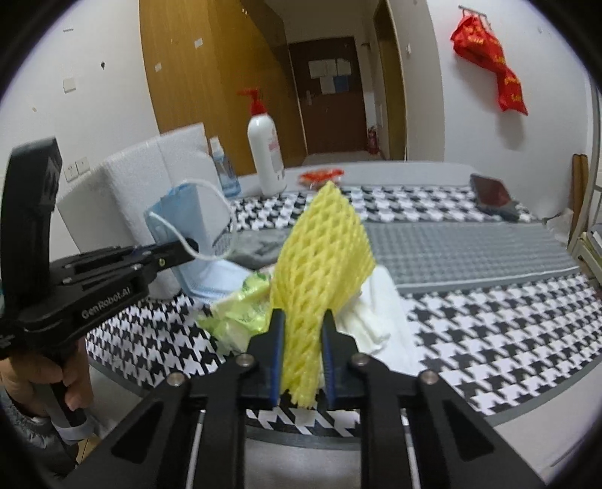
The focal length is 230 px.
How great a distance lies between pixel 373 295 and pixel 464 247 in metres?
0.132

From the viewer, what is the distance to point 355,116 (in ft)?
10.303

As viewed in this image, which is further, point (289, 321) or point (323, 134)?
point (323, 134)

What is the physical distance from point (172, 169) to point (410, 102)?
6.278ft

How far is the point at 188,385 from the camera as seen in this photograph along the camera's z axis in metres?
0.061

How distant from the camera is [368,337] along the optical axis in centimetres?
14.6

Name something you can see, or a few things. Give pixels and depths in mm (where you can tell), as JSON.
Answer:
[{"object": "white pump bottle", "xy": [265, 158], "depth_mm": 361}, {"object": "green packet", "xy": [245, 309], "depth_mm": 143}, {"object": "yellow foam net sleeve", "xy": [324, 256]}, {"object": "dark phone", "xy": [493, 194], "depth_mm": 279}, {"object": "houndstooth tablecloth", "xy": [489, 331], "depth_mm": 131}]

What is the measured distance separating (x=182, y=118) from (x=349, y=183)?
1.467 meters

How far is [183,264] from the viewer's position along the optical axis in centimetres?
17.3

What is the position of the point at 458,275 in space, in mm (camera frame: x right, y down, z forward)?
(151, 19, 184)

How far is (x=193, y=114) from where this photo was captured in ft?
3.942

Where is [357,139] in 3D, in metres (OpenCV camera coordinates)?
(0.919, -1.917, 3.380)

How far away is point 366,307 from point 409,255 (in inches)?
3.81

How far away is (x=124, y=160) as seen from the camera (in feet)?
0.480

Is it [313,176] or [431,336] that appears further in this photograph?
[313,176]

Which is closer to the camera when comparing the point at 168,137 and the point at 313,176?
the point at 168,137

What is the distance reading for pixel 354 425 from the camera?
109 millimetres

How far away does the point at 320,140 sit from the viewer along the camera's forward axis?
3493 millimetres
